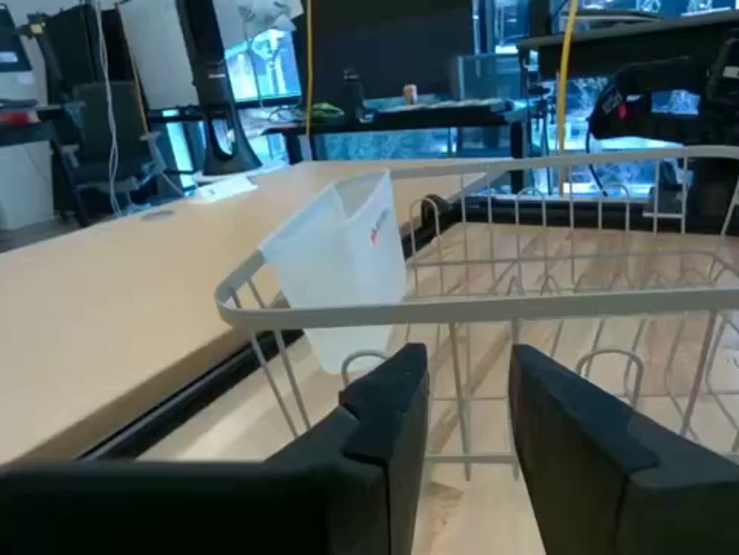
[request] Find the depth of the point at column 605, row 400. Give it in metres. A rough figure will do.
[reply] 0.07 metres
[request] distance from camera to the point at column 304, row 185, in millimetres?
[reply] 1247 millimetres
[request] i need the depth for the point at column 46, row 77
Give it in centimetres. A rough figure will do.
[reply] 286 centimetres
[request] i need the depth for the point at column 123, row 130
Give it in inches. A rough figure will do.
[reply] 147 inches
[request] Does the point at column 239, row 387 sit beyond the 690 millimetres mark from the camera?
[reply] no
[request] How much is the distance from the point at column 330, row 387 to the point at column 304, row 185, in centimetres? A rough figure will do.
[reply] 90 centimetres
